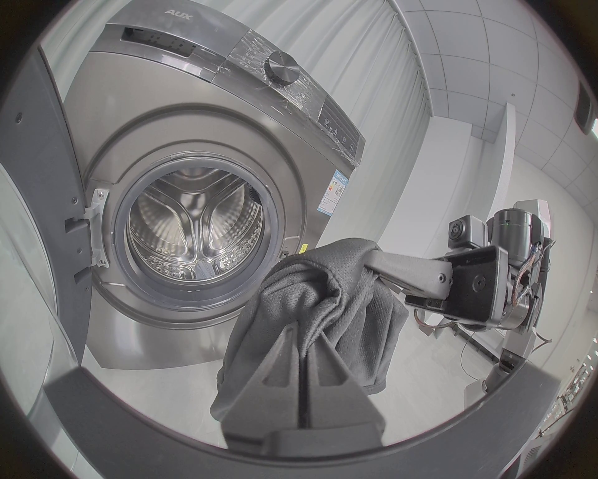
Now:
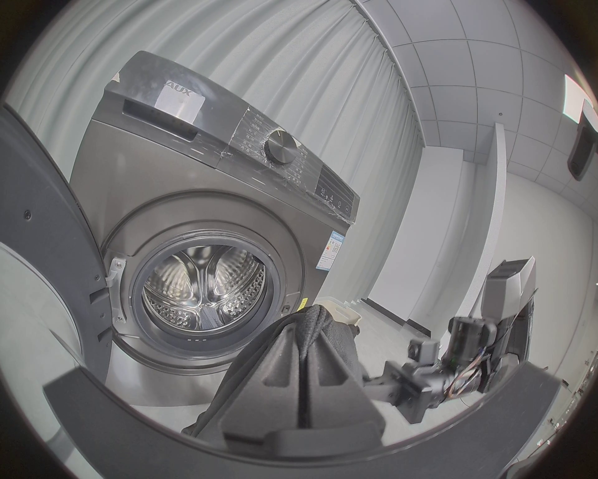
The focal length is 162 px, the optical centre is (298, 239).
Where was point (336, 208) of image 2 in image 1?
[341, 143]
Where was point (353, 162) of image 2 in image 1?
[357, 120]
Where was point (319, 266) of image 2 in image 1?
[320, 208]
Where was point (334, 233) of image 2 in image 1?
[337, 172]
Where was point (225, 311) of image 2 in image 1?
[222, 266]
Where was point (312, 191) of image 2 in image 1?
[315, 119]
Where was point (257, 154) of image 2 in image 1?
[256, 71]
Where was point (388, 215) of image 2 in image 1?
[390, 181]
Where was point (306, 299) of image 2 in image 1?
[306, 245]
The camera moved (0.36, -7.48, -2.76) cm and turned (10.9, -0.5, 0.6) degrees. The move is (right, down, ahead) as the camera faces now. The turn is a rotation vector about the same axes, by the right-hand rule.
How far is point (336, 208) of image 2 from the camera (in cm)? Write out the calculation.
In image 1: (341, 143)
Lens distortion: too large to triangulate
Estimated depth ~ 38.9 cm
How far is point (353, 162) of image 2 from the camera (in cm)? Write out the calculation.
In image 1: (357, 120)
Lens distortion: too large to triangulate
Estimated depth ~ 118.9 cm
